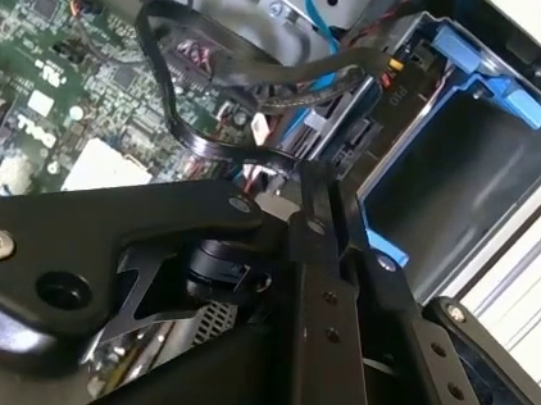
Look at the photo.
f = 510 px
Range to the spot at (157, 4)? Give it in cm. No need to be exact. 30 cm.
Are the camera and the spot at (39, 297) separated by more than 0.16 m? No.
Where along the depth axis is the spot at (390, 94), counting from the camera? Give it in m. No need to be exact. 0.18 m.
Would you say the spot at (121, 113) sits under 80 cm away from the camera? Yes.
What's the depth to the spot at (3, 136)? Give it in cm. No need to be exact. 34 cm.
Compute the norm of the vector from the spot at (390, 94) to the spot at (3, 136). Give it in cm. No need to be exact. 27 cm.
